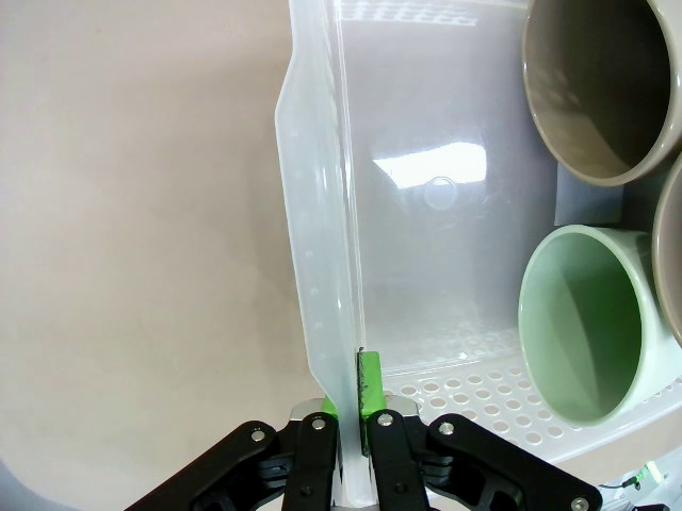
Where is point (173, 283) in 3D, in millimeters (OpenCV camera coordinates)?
(-87, 11, 198)

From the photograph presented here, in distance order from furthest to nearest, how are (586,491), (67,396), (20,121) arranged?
(67,396), (20,121), (586,491)

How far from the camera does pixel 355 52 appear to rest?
0.159m

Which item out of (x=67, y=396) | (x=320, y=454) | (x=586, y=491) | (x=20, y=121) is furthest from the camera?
(x=67, y=396)

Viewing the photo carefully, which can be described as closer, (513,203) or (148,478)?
(513,203)

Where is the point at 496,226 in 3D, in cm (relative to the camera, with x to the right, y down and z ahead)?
(8.5, -2.0, 18.9)

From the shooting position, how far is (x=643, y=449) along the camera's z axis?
0.325 meters

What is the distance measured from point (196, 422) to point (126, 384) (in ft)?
0.173

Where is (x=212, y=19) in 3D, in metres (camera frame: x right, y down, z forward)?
(-0.059, -0.120, 0.157)

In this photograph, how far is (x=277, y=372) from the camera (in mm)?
224

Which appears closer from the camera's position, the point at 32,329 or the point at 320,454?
the point at 320,454

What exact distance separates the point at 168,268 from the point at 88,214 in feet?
0.182

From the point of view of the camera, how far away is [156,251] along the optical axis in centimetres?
19.0

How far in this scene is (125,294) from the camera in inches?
7.74

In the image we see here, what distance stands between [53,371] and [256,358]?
147mm

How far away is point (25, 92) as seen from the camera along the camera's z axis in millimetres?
151

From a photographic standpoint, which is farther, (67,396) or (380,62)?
(67,396)

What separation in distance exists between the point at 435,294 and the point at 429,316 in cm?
1.3

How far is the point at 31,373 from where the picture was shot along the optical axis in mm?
207

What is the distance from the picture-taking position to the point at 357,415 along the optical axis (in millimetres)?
108

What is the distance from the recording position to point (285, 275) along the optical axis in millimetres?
205

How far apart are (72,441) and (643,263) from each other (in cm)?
36.8

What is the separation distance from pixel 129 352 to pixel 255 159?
0.139m
